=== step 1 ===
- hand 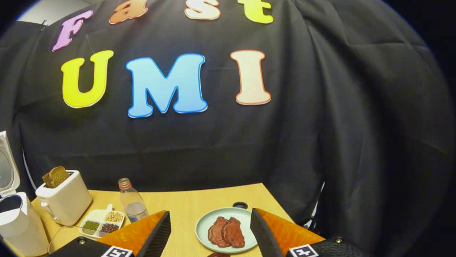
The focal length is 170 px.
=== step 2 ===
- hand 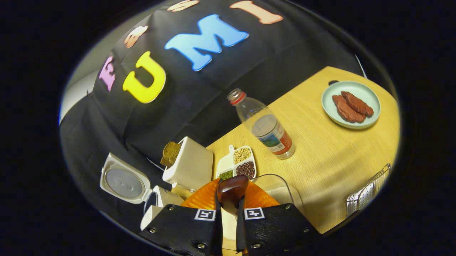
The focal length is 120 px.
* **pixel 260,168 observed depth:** 12.4 in
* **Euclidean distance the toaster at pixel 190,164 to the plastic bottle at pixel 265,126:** 12.0 in
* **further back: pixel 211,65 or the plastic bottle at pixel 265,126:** pixel 211,65
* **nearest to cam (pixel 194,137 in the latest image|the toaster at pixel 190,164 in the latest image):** the toaster at pixel 190,164 in the latest image
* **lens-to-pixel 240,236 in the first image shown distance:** 13.9 in
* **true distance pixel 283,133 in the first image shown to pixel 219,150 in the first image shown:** 13.1 in
